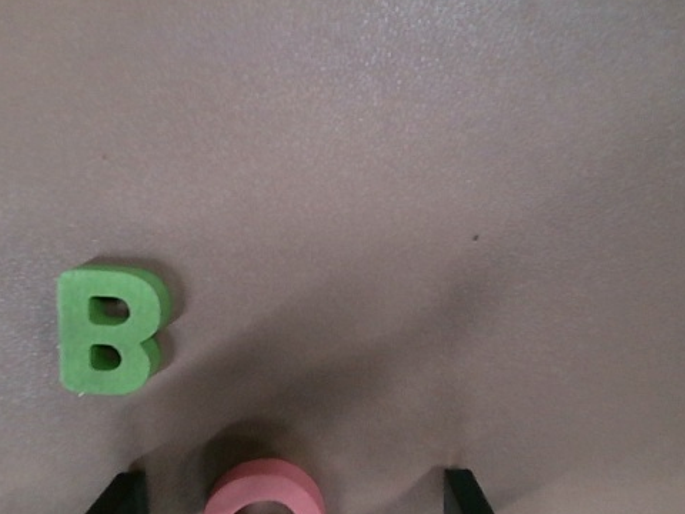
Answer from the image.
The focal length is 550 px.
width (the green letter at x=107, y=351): 0.9 inches
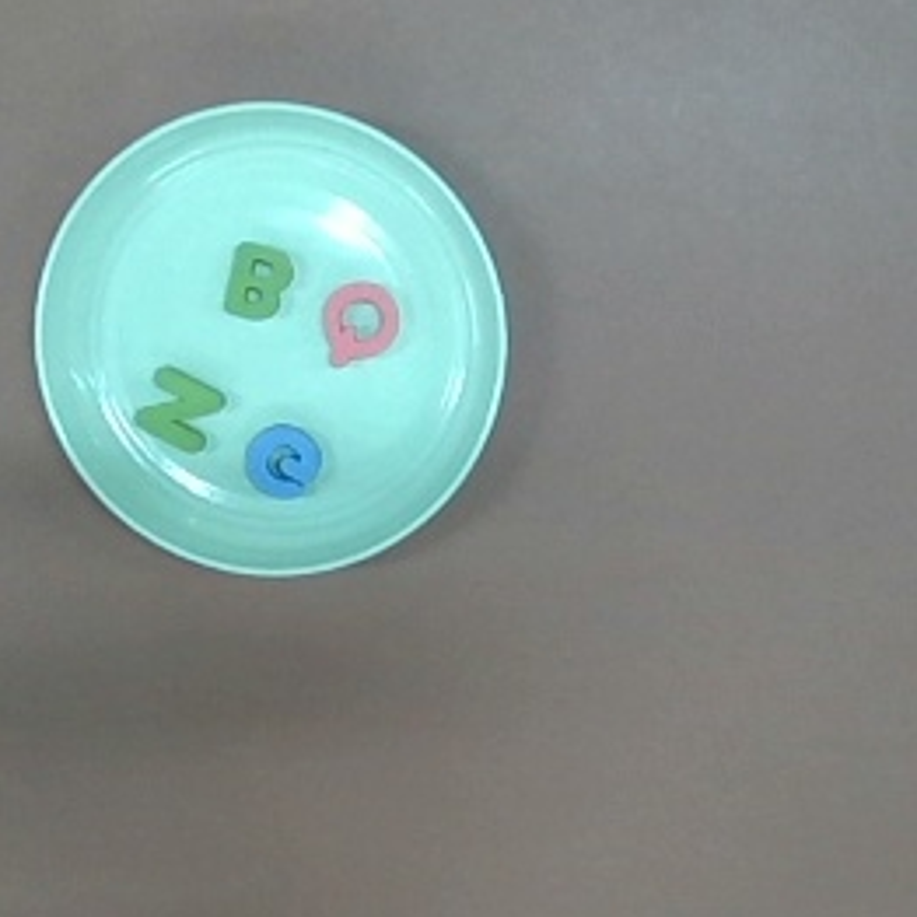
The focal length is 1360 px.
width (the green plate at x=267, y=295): 7.8 inches
